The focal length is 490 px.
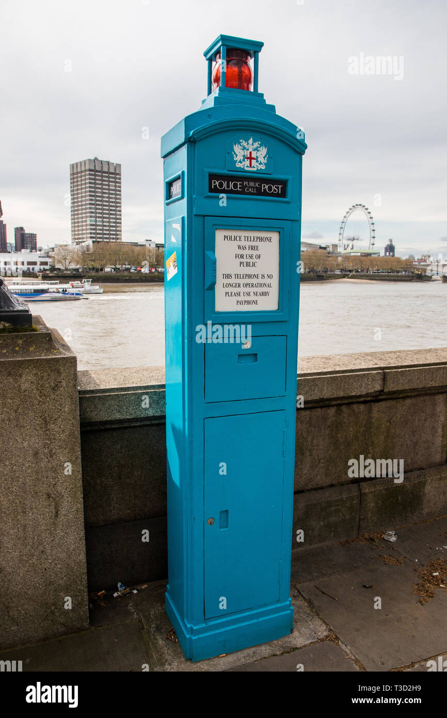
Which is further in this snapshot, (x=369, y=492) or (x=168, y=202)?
(x=369, y=492)

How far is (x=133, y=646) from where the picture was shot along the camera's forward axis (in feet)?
9.16

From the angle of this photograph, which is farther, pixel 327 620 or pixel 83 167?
pixel 83 167

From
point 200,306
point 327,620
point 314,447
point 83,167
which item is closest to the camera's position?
point 200,306

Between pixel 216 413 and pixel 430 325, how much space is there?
208 ft

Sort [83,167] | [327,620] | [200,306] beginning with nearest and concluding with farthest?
[200,306] < [327,620] < [83,167]

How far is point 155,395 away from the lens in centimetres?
320

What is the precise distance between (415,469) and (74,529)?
9.73 feet

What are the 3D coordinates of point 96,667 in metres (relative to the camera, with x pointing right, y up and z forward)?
(-0.69, -1.68, 2.64)

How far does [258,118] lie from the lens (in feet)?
8.02

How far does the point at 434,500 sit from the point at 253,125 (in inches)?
139

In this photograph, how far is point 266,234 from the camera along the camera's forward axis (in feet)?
8.41

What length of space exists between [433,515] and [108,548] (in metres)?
2.86

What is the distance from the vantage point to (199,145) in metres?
2.35

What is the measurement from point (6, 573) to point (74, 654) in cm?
60

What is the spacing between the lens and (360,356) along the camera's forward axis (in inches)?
175

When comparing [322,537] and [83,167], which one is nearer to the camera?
[322,537]

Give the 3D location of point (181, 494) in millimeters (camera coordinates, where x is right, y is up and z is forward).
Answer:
(-238, -763, 2744)

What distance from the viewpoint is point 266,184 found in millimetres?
2527

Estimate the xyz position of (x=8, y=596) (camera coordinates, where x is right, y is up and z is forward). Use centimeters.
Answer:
(-122, -134, 275)

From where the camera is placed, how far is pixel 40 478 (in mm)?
2705

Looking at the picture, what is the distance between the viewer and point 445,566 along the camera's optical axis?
3.59 metres
